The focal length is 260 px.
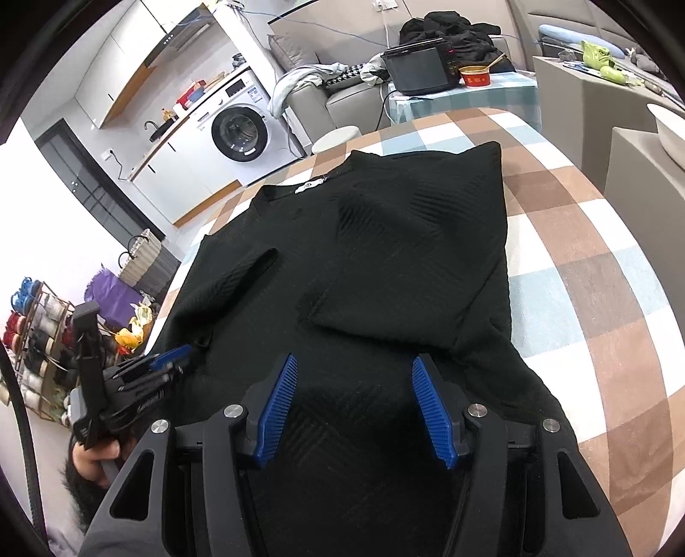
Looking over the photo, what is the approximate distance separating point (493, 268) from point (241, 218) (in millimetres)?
422

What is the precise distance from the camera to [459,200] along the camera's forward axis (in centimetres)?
20.1

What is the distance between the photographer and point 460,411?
0.076 metres

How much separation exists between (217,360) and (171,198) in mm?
2856

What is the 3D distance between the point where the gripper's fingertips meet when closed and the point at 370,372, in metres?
0.037

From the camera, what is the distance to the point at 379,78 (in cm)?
111.3

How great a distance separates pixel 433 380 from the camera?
94mm

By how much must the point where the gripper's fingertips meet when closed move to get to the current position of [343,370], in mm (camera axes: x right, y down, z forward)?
(-9, 13, 43)

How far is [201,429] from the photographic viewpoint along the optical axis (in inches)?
2.71

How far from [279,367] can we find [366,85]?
1708mm

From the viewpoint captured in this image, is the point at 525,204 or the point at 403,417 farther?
the point at 525,204

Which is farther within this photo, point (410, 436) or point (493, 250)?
point (493, 250)

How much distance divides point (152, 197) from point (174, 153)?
27.98 inches

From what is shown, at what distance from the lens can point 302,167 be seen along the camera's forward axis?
46.8 centimetres

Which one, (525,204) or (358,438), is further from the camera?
(525,204)

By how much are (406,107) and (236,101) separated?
4.696ft

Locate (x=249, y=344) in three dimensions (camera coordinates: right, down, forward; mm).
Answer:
(-104, 47, 242)

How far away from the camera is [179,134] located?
1.566 metres

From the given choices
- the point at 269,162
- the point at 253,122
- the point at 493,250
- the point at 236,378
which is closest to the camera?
the point at 493,250

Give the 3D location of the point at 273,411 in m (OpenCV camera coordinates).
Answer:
(-0.029, 0.040, 0.083)

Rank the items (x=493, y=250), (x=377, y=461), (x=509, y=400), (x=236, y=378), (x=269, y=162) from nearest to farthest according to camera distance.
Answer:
(x=509, y=400) < (x=377, y=461) < (x=493, y=250) < (x=236, y=378) < (x=269, y=162)

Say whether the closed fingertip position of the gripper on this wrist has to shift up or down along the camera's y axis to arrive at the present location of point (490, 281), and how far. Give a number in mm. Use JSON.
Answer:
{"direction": "up", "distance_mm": 46}

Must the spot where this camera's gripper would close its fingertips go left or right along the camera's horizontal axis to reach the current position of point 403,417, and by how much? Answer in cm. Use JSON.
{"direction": "right", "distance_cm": 2.7}

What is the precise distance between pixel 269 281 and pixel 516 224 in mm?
259

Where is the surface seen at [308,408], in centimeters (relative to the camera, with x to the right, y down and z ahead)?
(-3.2, 7.7, 16.7)

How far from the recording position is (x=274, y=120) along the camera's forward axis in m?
1.525

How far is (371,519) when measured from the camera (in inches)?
4.66
